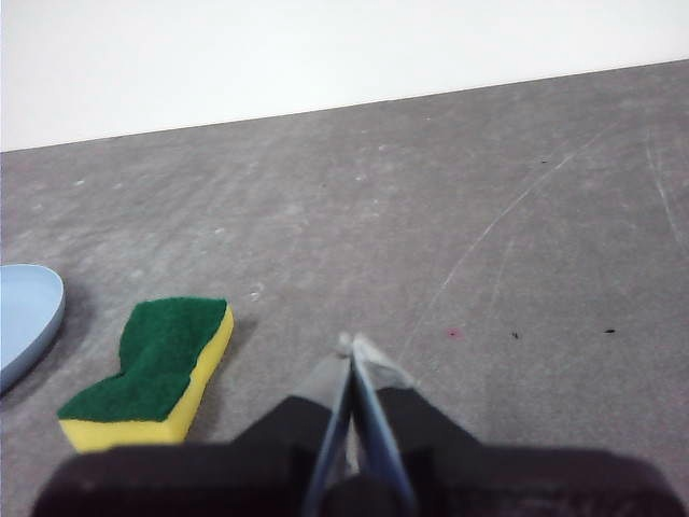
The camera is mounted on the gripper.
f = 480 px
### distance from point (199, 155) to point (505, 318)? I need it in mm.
Looks like 513mm.

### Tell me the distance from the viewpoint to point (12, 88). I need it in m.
0.811m or so.

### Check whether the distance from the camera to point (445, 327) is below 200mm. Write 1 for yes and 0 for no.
0

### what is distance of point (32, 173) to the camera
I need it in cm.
It's about 73.9cm away.

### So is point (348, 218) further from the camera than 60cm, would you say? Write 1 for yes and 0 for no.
0

